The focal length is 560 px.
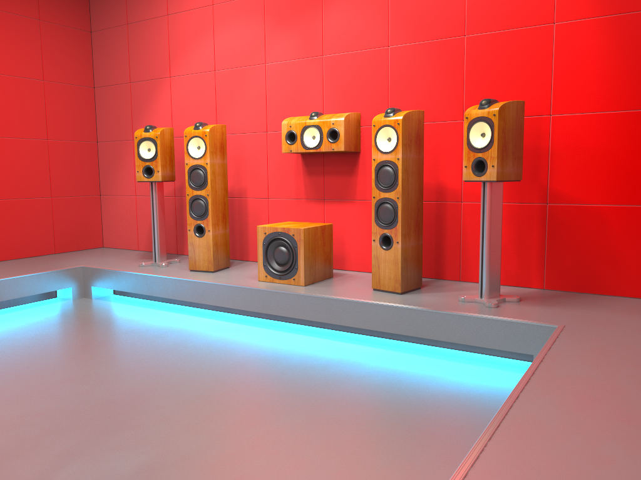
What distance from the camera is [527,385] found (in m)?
1.79

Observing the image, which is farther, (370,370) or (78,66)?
(78,66)

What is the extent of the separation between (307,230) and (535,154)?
1398 millimetres

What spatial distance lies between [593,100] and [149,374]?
2.70 metres

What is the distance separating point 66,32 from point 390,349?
160 inches

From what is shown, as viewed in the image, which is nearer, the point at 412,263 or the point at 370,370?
the point at 370,370

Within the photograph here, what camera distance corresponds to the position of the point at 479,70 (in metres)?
3.31

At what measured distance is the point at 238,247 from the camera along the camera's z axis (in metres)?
4.44

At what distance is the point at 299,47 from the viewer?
3949 mm

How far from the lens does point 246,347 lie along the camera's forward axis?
9.89 ft

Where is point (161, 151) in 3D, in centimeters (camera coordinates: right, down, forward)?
(-117, -65, 410)

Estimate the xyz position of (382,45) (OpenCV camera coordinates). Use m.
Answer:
(0.40, -1.27, 3.62)

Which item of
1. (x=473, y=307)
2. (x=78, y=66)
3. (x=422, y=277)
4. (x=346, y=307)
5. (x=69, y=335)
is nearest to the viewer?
(x=473, y=307)

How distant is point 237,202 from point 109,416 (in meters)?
2.45

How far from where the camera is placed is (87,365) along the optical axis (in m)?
2.75

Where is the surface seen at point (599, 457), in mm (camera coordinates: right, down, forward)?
(674, 525, 1340)

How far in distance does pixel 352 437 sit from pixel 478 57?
7.80 feet

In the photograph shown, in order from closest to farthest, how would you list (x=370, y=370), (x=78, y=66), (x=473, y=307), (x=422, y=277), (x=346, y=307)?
1. (x=370, y=370)
2. (x=473, y=307)
3. (x=346, y=307)
4. (x=422, y=277)
5. (x=78, y=66)

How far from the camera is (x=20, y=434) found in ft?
6.65

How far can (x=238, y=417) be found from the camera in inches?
84.6

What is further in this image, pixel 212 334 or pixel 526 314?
pixel 212 334

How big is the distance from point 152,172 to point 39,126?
123cm

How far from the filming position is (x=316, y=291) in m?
3.25
